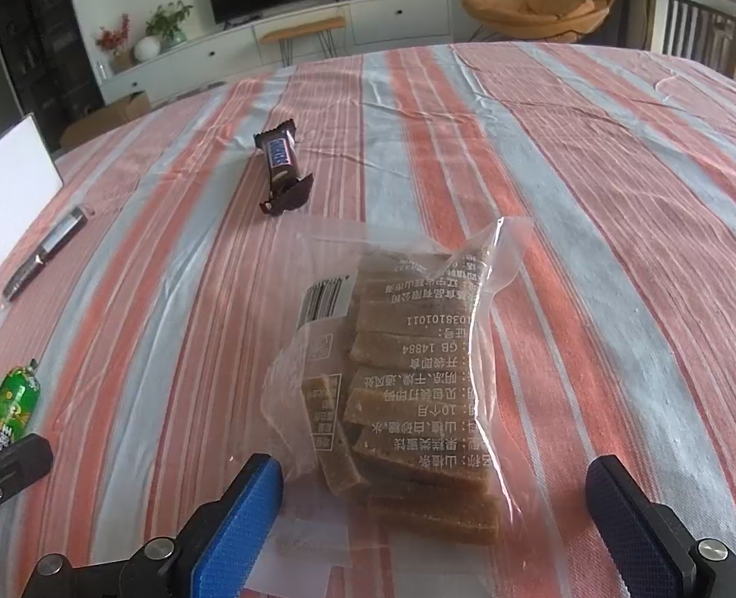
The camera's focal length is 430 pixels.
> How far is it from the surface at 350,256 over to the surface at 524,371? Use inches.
about 3.7 inches
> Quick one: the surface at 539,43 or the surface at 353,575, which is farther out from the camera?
the surface at 539,43
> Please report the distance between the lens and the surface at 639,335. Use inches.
about 5.3 inches
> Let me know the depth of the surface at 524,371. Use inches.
about 5.3 inches
